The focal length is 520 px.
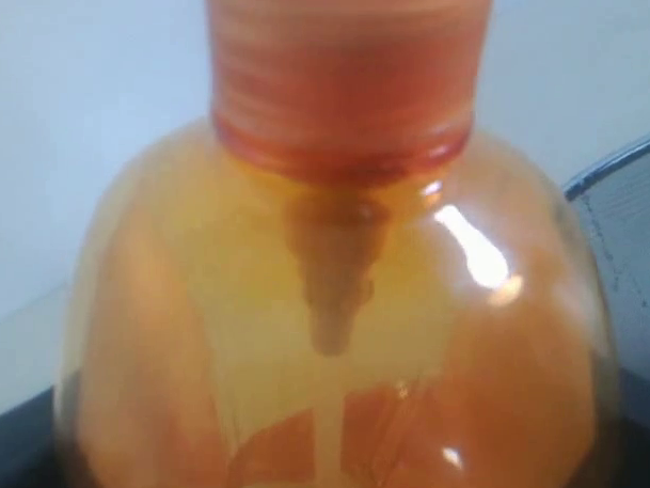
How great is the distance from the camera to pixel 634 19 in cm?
44.2

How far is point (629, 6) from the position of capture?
18.12 inches

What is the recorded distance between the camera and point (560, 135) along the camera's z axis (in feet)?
1.233

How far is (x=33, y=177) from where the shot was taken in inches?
18.65

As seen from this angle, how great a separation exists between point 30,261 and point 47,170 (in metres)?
0.094

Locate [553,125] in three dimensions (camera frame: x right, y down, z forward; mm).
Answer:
(168, -87, 388)

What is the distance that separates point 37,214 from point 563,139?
0.452 m

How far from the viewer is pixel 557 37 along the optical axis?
0.476 metres

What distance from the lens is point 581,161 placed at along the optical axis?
1.139 ft

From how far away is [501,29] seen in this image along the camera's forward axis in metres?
0.538

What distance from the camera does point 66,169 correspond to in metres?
0.480

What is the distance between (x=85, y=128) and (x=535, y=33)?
42.9cm

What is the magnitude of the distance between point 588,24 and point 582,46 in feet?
0.134

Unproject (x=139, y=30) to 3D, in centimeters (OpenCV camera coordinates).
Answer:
(-16.5, -19.0, 46.2)
